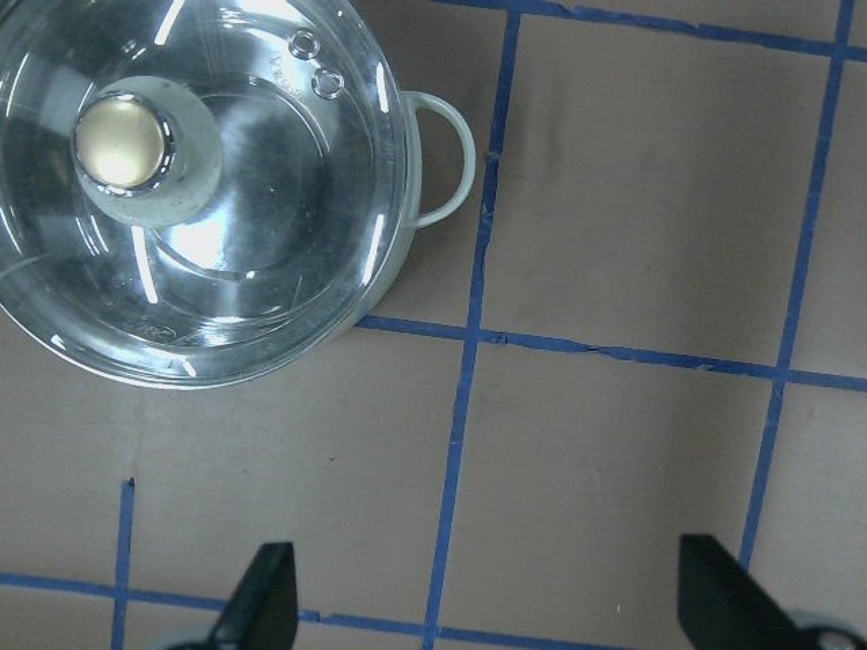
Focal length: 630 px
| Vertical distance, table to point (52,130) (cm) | 9.7 |
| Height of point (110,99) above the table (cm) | 19.8 |
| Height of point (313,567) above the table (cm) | 0.0 |
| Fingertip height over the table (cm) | 31.8 |
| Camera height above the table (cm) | 47.0 |
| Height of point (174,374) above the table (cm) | 12.9 |
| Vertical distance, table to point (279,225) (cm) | 5.5 |
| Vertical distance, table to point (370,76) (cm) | 12.7 |
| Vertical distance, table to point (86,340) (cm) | 13.0 |
